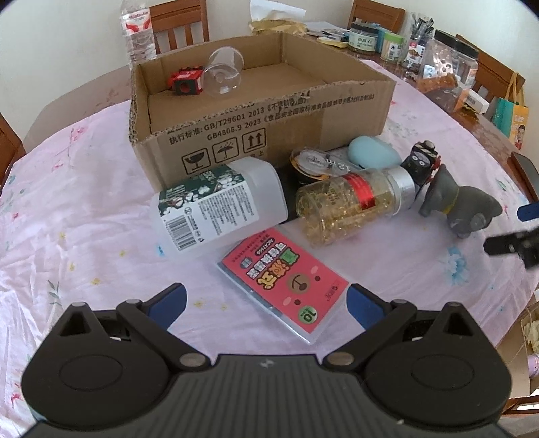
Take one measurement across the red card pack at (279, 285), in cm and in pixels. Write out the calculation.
True span ≈ 5.0 cm
Edges: (262, 308), (307, 251)
Apparent span = √((307 − 262)² + (308 − 251)²) = 73 px
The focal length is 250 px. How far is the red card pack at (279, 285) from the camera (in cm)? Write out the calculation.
Distance from the camera = focal length × true span ÷ apparent span = 250 × 5.0 ÷ 73 = 17.1 cm
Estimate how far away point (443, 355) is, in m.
0.051
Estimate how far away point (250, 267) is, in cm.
16.7
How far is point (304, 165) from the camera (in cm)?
20.1
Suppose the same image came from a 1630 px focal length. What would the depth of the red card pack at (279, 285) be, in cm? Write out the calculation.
Distance from the camera = focal length × true span ÷ apparent span = 1630 × 5.0 ÷ 73 = 111.6 cm
